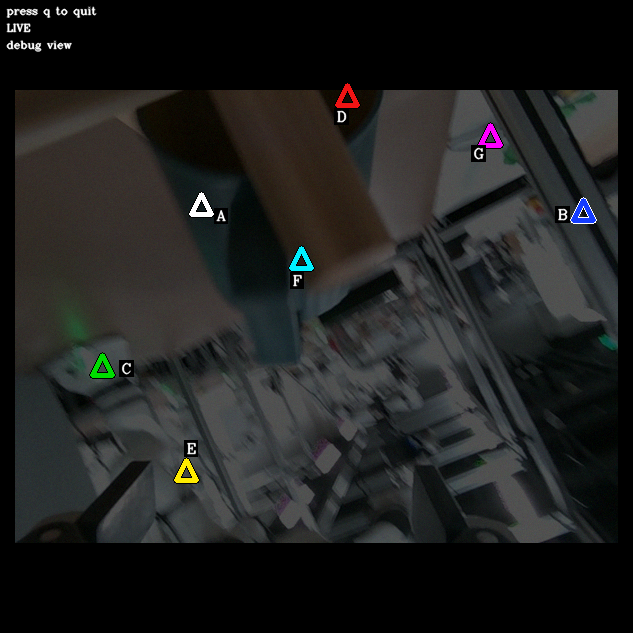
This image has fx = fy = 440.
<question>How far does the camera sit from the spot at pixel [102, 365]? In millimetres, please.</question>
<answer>1130 millimetres</answer>
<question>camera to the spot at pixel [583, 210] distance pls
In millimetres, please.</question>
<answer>445 millimetres</answer>
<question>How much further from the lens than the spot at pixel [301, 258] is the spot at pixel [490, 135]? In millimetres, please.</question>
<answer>896 millimetres</answer>
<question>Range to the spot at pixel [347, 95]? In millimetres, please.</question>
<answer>151 millimetres</answer>
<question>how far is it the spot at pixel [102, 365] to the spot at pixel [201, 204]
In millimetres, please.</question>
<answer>1139 millimetres</answer>
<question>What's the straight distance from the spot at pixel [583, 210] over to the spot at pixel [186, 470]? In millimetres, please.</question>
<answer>1098 millimetres</answer>
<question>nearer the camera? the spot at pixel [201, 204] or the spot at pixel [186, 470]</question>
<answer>the spot at pixel [201, 204]</answer>
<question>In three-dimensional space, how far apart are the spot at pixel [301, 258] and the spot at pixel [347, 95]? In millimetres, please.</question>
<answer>80 millimetres</answer>
